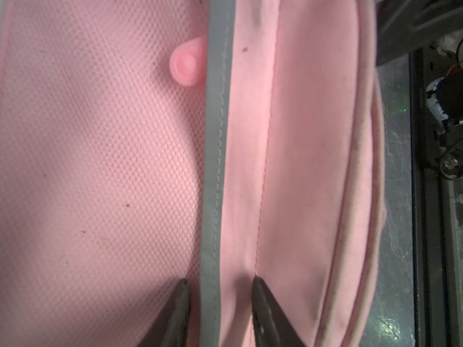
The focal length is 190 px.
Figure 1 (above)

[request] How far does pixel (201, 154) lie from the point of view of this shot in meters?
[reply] Roughly 0.084 m.
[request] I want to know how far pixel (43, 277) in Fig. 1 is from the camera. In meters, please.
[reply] Roughly 0.073 m.
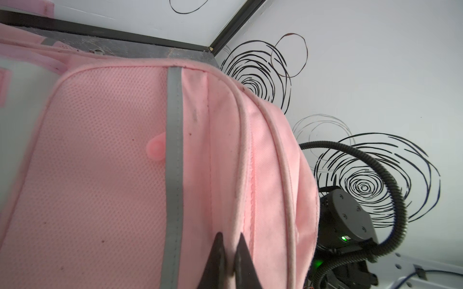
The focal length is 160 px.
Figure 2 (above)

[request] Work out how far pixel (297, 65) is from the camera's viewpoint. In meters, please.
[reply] Roughly 0.527 m.
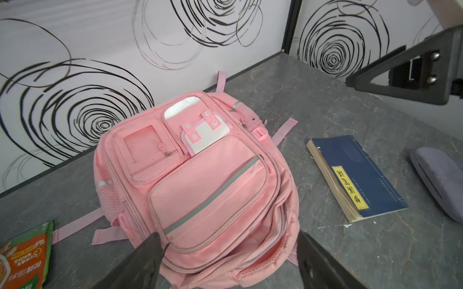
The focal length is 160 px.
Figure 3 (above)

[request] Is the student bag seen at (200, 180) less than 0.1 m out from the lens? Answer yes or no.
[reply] No.
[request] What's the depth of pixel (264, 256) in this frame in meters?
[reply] Roughly 0.249 m.
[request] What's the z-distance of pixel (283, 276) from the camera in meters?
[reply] Roughly 0.275 m.
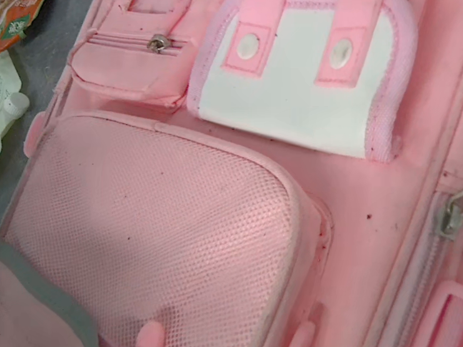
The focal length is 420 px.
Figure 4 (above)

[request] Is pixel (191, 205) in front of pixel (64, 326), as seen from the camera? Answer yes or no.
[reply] Yes.
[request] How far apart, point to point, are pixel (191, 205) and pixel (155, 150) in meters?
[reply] Roughly 0.041 m.
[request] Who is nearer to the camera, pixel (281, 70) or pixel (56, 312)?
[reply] Pixel (281, 70).
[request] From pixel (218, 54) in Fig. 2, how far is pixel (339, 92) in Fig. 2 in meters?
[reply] Roughly 0.454 m.
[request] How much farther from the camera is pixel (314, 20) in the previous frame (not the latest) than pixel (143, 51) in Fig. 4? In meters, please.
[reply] 0.327 m.
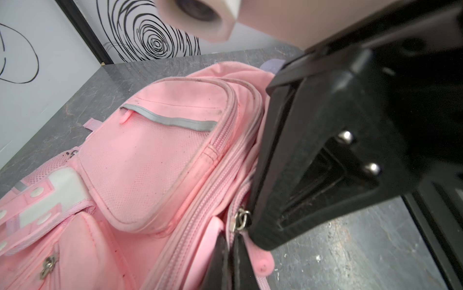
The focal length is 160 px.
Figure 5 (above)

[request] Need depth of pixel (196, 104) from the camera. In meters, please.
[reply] Roughly 0.162 m.
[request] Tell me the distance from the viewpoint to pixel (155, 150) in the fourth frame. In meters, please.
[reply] Roughly 0.221 m.
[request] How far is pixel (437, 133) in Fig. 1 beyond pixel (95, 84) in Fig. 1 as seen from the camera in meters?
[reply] Roughly 0.222 m.
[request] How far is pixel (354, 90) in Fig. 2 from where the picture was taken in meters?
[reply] Roughly 0.472 m.
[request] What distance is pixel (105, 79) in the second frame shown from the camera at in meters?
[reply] Roughly 0.119 m.
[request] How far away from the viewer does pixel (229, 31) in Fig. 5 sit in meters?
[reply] Roughly 0.069 m.
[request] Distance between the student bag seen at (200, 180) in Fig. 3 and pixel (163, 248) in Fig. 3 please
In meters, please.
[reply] Roughly 0.118 m.
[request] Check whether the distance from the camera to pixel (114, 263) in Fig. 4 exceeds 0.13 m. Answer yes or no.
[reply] Yes.
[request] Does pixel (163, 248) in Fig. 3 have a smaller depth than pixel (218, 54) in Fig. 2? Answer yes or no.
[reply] Yes.
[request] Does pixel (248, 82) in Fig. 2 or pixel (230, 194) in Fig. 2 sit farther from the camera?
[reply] Pixel (248, 82) in Fig. 2.
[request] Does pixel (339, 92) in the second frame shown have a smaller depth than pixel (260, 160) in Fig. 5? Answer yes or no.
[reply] No.
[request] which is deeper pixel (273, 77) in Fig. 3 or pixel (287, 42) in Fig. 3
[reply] Pixel (287, 42) in Fig. 3.
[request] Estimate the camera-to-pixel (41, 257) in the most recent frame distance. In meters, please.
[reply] Roughly 0.149 m.
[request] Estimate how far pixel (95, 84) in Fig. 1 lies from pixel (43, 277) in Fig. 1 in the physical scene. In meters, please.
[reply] Roughly 0.075 m.
